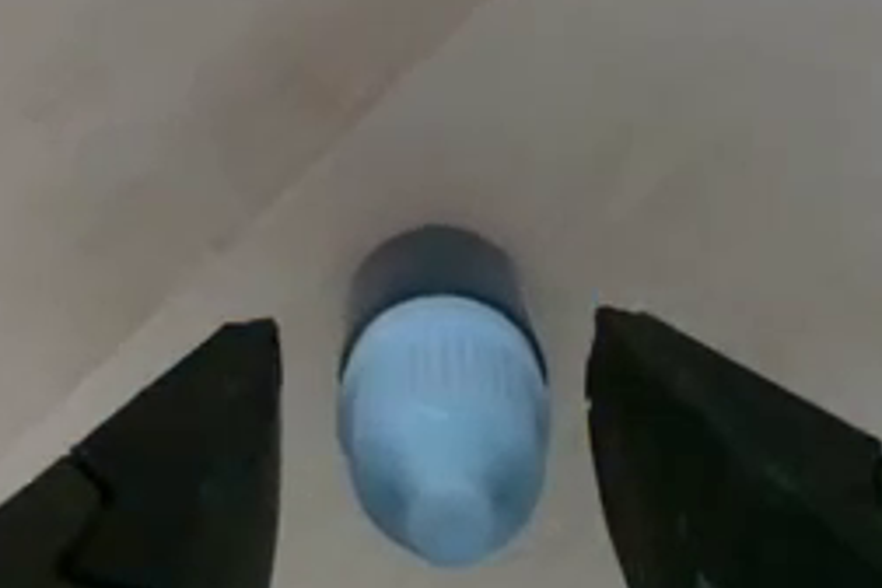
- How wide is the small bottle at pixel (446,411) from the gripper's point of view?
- 18 millimeters
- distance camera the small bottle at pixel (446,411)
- 94 millimeters
